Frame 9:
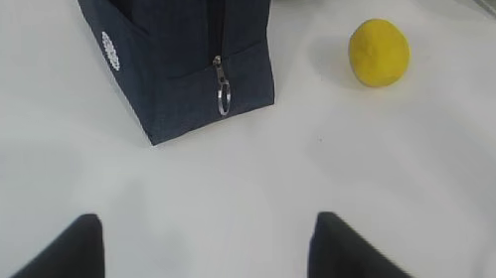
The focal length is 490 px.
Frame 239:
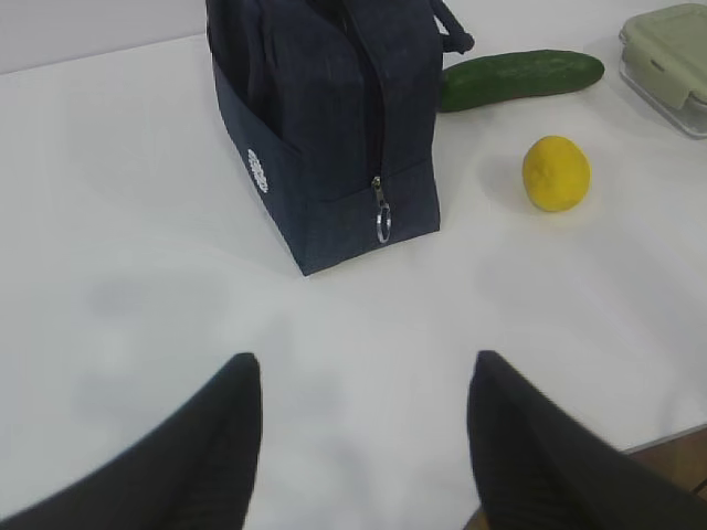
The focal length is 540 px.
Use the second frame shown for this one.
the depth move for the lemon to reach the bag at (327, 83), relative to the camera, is closer
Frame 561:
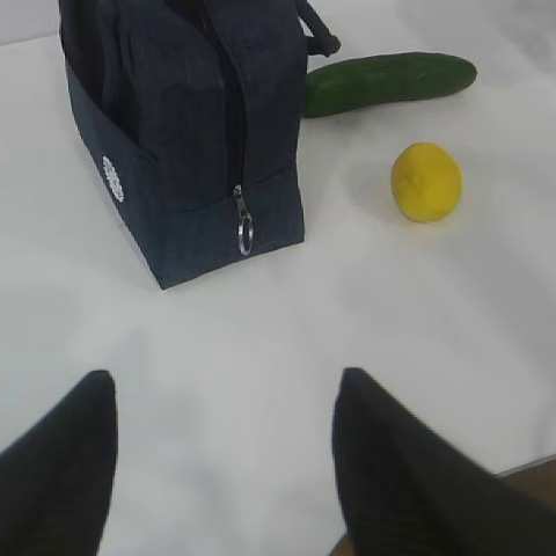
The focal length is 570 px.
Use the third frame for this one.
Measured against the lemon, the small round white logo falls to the left in the image.
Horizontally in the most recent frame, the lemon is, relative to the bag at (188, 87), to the right.
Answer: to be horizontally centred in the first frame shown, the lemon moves left.
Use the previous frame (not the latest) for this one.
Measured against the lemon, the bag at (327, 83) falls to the left in the image.
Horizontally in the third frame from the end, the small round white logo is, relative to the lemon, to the left.
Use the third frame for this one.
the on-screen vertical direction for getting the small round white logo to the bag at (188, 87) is up
